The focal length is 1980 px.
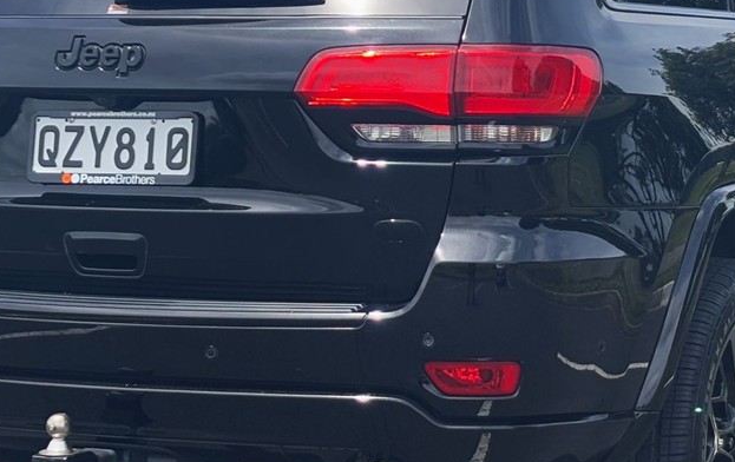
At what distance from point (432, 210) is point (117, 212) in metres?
0.66

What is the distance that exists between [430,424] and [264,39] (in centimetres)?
84

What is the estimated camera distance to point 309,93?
154 inches

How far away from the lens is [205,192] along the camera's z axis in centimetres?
398

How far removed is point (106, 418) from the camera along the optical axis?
409cm

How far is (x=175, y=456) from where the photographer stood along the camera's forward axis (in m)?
4.18

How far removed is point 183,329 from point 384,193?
1.61 ft

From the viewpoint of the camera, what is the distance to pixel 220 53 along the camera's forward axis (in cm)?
400

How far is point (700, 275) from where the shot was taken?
4.25m

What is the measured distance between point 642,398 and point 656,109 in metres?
0.61

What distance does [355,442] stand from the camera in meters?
3.95

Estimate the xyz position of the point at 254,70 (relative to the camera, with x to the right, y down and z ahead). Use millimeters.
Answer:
(-226, -322, 3960)

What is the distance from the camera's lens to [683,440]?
4270 mm

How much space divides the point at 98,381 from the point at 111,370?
0.04 meters

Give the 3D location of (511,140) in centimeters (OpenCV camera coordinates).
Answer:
(28, -17, 383)

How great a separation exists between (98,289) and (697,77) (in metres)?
1.40

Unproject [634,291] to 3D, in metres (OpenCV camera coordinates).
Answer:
(0.54, 0.12, 4.01)

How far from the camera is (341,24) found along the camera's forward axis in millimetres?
3931
